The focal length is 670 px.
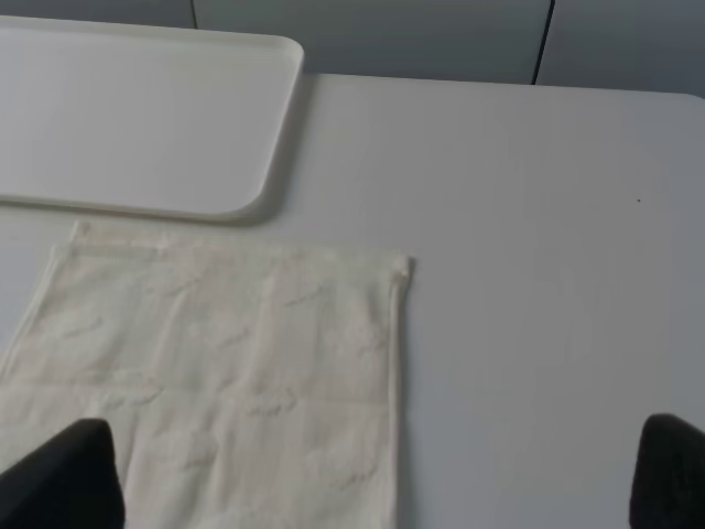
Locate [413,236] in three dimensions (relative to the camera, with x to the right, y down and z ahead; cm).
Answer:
(4.5, -2.3, 51.7)

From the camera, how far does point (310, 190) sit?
547mm

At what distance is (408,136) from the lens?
59.6cm

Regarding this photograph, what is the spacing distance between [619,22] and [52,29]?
1.935 feet

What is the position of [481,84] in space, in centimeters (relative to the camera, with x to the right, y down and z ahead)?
(12.1, -17.5, 64.6)

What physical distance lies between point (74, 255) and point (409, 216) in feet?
0.82

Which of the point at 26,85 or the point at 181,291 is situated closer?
the point at 181,291

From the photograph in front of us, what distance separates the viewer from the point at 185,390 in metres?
0.42

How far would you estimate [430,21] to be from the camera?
743 millimetres

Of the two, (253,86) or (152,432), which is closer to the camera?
(152,432)

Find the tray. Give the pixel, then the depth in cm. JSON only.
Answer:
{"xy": [144, 110], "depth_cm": 61.0}

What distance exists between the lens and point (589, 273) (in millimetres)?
498

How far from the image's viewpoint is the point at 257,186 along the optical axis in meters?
0.55

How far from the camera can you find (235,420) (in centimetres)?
40.8

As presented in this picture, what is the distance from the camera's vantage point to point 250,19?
2.506 ft

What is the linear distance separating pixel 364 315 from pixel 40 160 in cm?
31.0

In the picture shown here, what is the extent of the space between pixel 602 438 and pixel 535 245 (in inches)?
6.25
